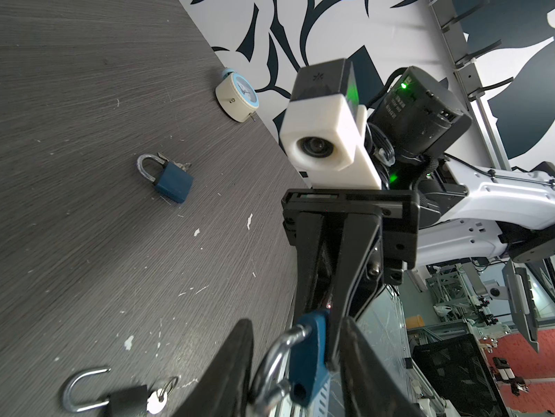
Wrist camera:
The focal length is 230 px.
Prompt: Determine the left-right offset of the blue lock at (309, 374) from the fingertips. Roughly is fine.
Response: Right 8 mm

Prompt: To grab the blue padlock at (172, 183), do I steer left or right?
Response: Left

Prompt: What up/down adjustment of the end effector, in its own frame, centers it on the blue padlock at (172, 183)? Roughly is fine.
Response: Down 33 mm

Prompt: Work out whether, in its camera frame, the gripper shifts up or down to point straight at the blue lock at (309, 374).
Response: Down

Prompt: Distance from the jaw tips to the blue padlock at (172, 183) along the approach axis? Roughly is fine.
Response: ~226 mm

